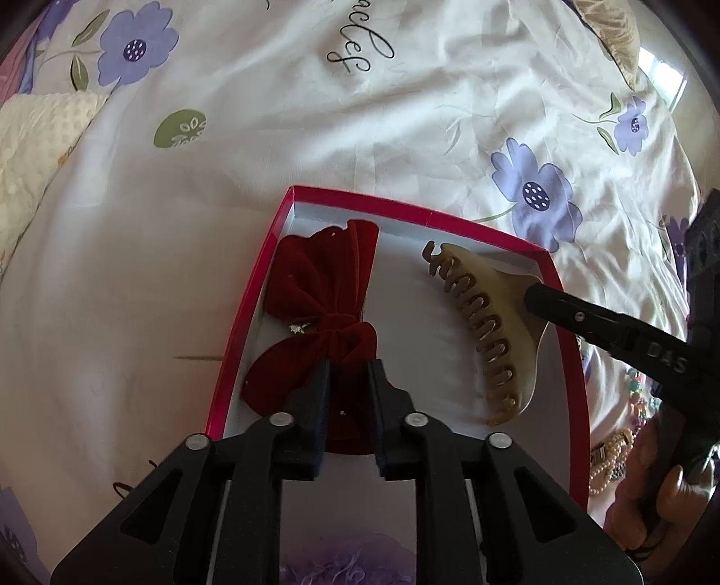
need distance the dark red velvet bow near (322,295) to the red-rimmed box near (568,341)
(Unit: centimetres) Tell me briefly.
Estimated: 17 cm.
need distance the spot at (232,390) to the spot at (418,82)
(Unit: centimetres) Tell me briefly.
Estimated: 34 cm.
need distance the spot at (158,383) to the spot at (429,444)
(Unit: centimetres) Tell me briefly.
Estimated: 13 cm.
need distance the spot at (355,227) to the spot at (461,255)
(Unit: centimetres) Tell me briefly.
Estimated: 7 cm.
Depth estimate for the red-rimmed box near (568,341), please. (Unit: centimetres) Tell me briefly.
Close to 15 cm.
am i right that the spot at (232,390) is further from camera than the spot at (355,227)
No.
